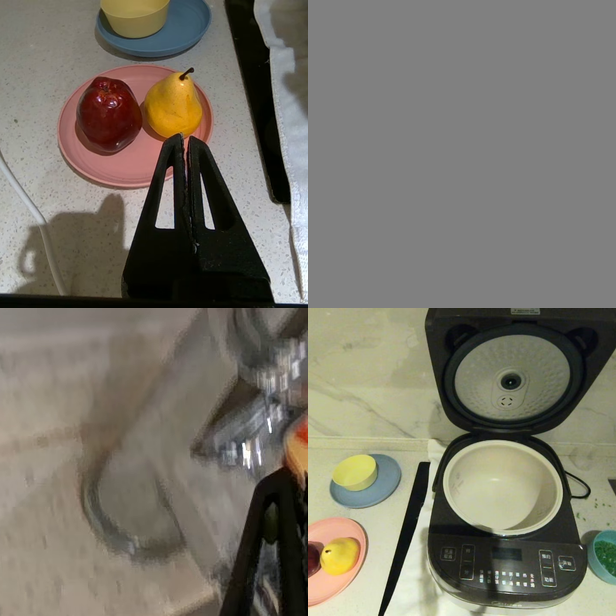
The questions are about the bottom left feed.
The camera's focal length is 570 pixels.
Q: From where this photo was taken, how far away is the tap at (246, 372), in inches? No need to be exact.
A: Around 7 inches.
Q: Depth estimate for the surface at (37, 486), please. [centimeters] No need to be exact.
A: Around 23 centimeters.
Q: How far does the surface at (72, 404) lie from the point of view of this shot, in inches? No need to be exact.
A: Around 10 inches.
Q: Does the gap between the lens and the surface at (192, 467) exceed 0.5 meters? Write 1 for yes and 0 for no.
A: 0
